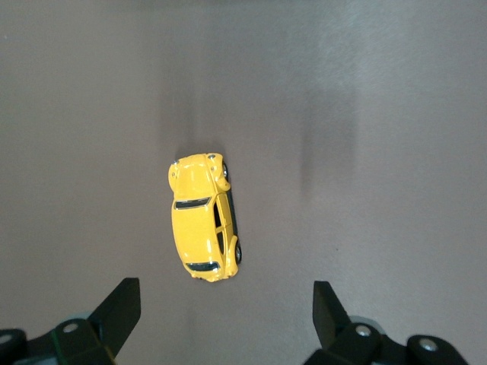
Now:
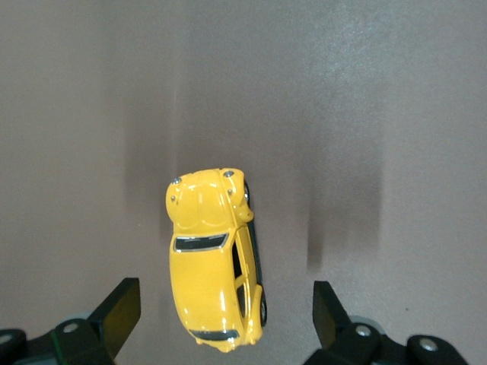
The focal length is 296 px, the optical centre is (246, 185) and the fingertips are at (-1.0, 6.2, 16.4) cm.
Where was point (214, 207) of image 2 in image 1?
[201, 180]
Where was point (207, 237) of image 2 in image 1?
[196, 200]
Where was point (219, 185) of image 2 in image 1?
[205, 164]
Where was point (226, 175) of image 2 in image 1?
[209, 157]
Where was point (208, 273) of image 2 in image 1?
[197, 222]
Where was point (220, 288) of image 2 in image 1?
[206, 234]
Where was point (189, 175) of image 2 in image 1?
[185, 158]
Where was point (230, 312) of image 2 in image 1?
[214, 250]
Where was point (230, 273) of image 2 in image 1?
[212, 222]
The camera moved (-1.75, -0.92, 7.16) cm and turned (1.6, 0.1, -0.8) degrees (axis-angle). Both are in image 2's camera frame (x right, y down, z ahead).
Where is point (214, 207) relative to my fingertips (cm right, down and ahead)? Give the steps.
Same point in image 1: (201, 180)
Lens distortion: small
Corrected for the turn = (201, 180) rotated by (-1.6, -0.1, 0.8) degrees = (200, 188)
Disparity in y = 188 − 207 = -19 px
Pixels from centre = 188 − 185 = 3 px
Depth = (focal length × move down − pixels from centre × move ahead) ÷ disparity = (296 × (-0.92) − 3 × 7.16) ÷ (-19) = (-272.32 − 21.48) ÷ (-19) = -293.8 ÷ (-19) = 15.5 cm
Right of the camera = (x − centre x) × depth ÷ focal length = (214 − 246) × 15.5 ÷ 296 = -1.7 cm
Down from the camera = (y − centre y) × depth ÷ focal length = (207 − 185) × 15.5 ÷ 296 = 1.2 cm
Offset = (right, down, depth) − fingertips = (-1.7, 1.2, 15.5) − (-1.0, 6.2, 16.4) = (-0.7, -5.0, -0.9) cm
Between the fingers? no
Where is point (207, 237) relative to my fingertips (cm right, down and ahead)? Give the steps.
Same point in image 1: (196, 200)
Lens distortion: small
Corrected for the turn = (196, 200) rotated by (-1.6, -0.1, 0.8) degrees = (195, 208)
Disparity in y = 208 − 237 = -29 px
Pixels from centre = 208 − 185 = 23 px
Depth = (focal length × move down − pixels from centre × move ahead) ÷ disparity = (296 × (-0.92) − 23 × 7.16) ÷ (-29) = (-272.32 − 164.68) ÷ (-29) = -437 ÷ (-29) = 15.1 cm
Right of the camera = (x − centre x) × depth ÷ focal length = (207 − 246) × 15.1 ÷ 296 = -2.0 cm
Down from the camera = (y − centre y) × depth ÷ focal length = (237 − 185) × 15.1 ÷ 296 = 2.7 cm
Offset = (right, down, depth) − fingertips = (-2.0, 2.7, 15.1) − (-1.0, 6.2, 16.4) = (-1.0, -3.5, -1.3) cm
Between the fingers? no
